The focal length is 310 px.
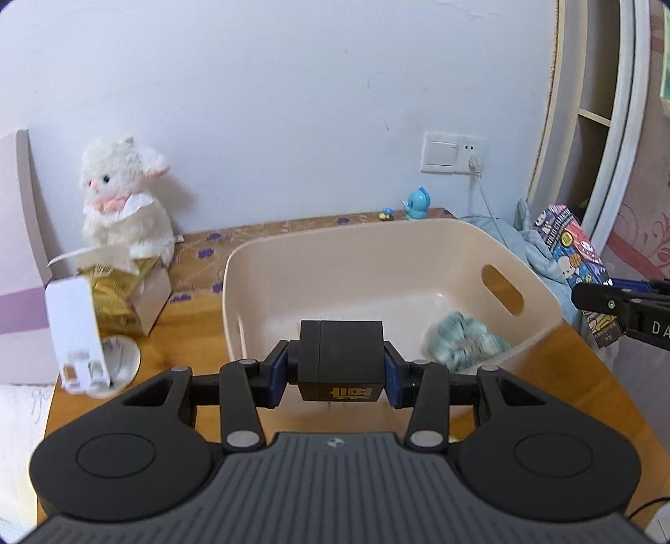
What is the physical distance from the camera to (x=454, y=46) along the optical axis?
47.5 cm

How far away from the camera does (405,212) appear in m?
0.639

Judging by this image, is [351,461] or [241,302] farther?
[241,302]

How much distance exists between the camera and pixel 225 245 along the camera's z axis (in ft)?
1.729

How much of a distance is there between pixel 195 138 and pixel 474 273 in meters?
0.484

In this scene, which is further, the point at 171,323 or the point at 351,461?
the point at 171,323

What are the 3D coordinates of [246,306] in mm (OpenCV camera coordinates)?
(-98, 35, 332)

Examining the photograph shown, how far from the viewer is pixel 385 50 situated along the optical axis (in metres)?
0.458

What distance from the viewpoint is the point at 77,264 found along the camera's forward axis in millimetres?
314

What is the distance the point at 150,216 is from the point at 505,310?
0.498 meters

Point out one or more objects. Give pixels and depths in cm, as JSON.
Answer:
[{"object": "beige plastic basket", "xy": [377, 247], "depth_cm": 36.5}, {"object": "white phone stand", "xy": [82, 335], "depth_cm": 23.8}, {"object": "pen box", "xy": [576, 260], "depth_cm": 17.2}, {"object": "gold tissue box", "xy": [126, 293], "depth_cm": 31.6}, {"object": "teal scrunchie", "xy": [467, 347], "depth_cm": 30.2}, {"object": "black box", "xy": [341, 356], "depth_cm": 13.1}]

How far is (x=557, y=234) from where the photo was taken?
0.185m

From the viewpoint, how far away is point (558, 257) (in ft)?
0.601

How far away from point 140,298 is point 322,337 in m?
0.309

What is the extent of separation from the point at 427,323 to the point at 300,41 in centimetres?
48.5

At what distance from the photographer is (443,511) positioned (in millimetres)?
39

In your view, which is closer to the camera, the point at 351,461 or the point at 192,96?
the point at 351,461

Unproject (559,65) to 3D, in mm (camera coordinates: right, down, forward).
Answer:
(583, -547, 519)
